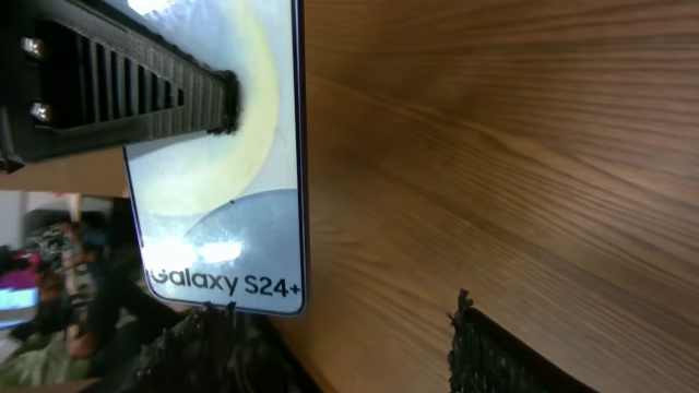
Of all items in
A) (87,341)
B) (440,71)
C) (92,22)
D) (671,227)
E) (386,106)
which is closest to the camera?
(92,22)

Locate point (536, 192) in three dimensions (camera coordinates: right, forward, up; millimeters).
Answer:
(148, 274, 1)

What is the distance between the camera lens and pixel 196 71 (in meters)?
0.116

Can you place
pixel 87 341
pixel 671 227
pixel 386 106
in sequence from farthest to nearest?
pixel 87 341 → pixel 386 106 → pixel 671 227

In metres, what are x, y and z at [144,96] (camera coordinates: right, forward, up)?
(-0.069, 0.121, 0.034)

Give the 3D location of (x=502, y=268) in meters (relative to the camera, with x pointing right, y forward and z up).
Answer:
(0.129, 0.290, -0.060)

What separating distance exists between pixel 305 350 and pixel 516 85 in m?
0.402

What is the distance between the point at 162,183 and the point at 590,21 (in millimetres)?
298

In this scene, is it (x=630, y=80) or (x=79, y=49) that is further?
(x=630, y=80)

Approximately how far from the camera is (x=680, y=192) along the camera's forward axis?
214 mm

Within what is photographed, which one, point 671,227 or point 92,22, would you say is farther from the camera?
point 671,227

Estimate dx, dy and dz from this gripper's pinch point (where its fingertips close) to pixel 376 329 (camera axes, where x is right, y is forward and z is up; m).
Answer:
(0.033, 0.291, -0.112)

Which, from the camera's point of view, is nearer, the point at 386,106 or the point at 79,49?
the point at 79,49

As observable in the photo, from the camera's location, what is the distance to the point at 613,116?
0.787 feet

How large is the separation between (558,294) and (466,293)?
0.074 meters

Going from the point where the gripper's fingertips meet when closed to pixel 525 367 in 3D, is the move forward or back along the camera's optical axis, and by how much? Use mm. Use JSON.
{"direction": "back", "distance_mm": 33}

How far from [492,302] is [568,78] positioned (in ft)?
0.609

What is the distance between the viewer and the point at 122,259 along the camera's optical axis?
9.107 ft

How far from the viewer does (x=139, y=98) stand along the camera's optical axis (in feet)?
0.396

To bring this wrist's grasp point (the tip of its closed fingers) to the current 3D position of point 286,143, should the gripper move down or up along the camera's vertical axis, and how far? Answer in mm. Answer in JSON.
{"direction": "up", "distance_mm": 53}

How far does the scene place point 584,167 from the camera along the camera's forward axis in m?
0.251

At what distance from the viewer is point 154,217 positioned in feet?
0.474

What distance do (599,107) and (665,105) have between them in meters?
0.035

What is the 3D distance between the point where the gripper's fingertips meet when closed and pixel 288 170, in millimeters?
59

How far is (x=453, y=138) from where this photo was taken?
32.8 cm

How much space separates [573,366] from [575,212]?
0.360 ft

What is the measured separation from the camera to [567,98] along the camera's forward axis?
0.261 meters
